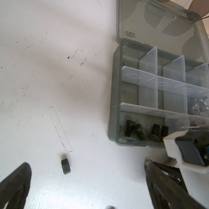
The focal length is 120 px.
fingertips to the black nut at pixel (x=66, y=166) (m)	0.122
